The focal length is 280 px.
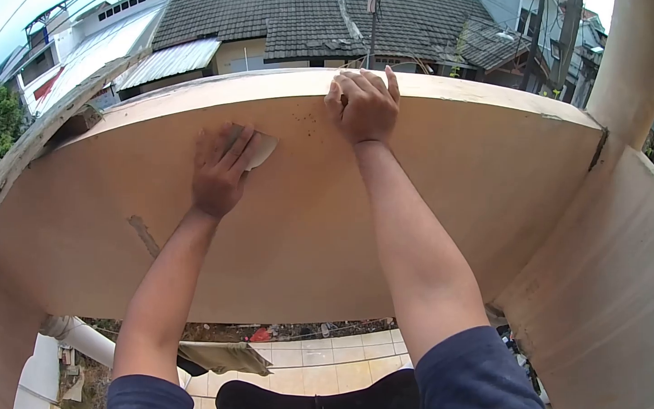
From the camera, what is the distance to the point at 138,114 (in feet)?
1.353

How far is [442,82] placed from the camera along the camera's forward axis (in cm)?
48.6

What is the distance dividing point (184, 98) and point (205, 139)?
10.8cm

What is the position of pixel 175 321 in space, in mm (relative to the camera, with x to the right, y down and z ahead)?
(-204, 153, 307)

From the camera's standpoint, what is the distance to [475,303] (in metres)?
0.234

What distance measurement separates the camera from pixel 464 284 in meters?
0.243

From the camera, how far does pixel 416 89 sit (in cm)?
43.7

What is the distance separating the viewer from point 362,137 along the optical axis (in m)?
0.419

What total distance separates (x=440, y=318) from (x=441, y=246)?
0.077 m

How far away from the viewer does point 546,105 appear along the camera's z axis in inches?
19.13

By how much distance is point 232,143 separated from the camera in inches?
16.97

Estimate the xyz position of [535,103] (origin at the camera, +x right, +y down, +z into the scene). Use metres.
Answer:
(0.481, -0.243, 0.478)

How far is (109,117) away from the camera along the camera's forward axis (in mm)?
426

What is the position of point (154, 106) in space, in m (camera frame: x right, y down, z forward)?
(-0.330, -0.191, 0.433)

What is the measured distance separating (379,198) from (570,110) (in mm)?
656
